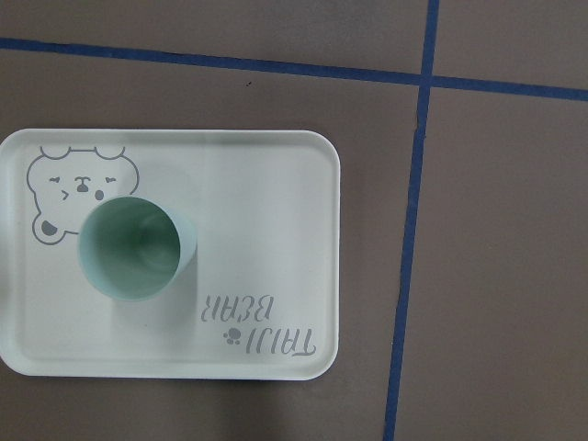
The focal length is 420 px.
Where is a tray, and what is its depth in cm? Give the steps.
Location: (276, 185)
Opposite edges: (168, 378), (170, 130)
Apparent size = √((170 - 168)² + (378 - 130)²) = 248 px
True size ≈ 22.3 cm
Depth = focal length · true size / apparent size = 420 · 22.3 / 248 = 37.8 cm
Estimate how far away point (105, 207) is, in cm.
31.3
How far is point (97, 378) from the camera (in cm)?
39.1
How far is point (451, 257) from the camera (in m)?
0.39
